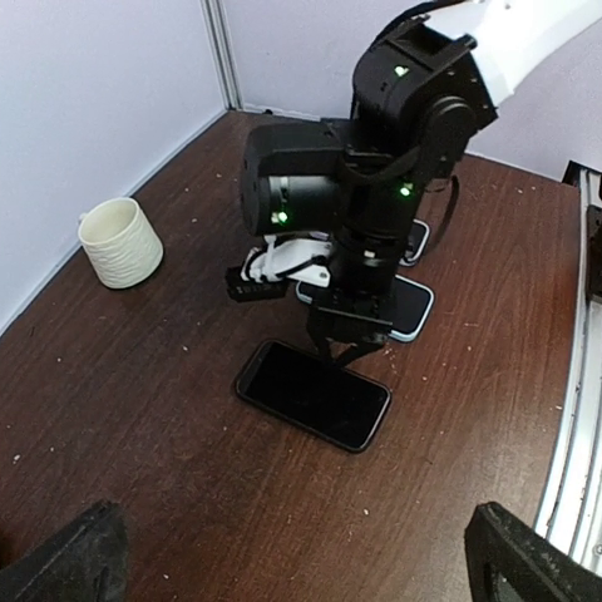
| fingertip-to-phone seen at column 327, row 400 lateral offset | Right by 30 millimeters. |
| estimated depth of the phone seen at column 327, row 400 | 413 millimeters. |
